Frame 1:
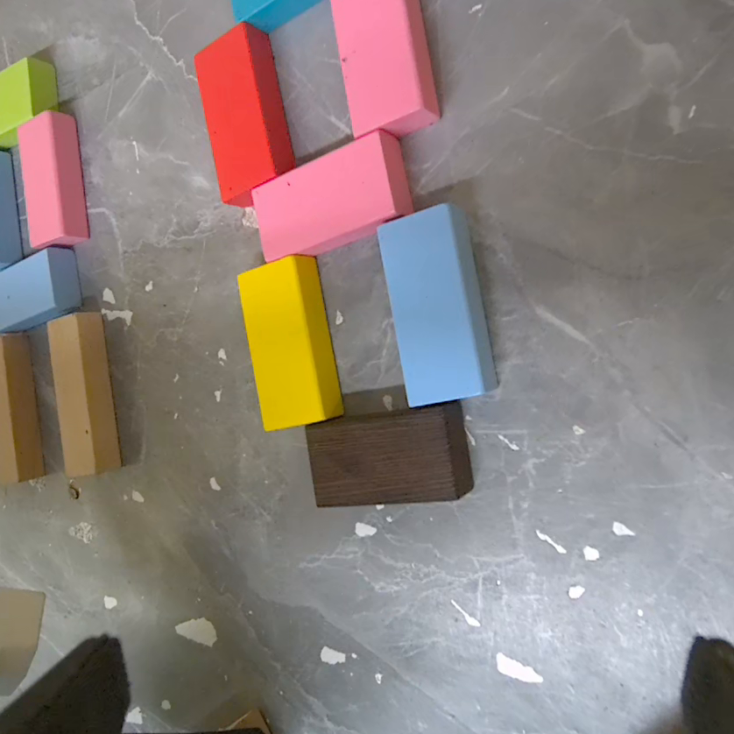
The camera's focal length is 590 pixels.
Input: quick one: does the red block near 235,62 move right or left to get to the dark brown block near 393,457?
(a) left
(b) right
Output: b
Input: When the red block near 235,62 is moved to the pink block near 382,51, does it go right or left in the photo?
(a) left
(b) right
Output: b
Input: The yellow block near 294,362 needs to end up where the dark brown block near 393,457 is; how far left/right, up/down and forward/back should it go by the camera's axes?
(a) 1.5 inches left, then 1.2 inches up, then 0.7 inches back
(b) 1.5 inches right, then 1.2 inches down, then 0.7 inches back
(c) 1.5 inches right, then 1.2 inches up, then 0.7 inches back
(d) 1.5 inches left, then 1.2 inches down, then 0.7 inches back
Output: b
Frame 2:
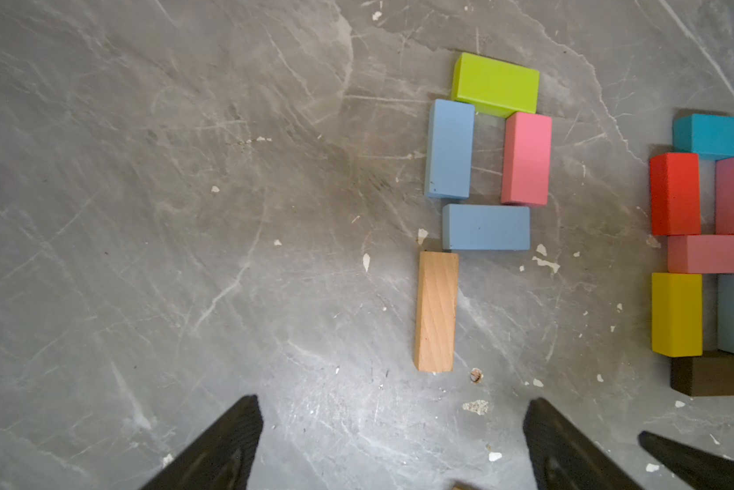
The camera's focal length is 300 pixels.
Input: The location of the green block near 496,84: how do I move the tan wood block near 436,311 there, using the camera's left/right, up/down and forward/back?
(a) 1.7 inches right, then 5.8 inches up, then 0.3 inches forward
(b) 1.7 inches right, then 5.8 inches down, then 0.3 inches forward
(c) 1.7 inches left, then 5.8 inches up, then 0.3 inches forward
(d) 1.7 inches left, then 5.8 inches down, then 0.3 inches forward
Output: a
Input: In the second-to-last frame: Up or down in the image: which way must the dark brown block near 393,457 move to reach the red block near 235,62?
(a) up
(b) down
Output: a
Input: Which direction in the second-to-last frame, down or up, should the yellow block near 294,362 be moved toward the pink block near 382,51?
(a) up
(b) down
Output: a
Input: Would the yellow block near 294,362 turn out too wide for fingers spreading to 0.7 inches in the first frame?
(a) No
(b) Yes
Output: b
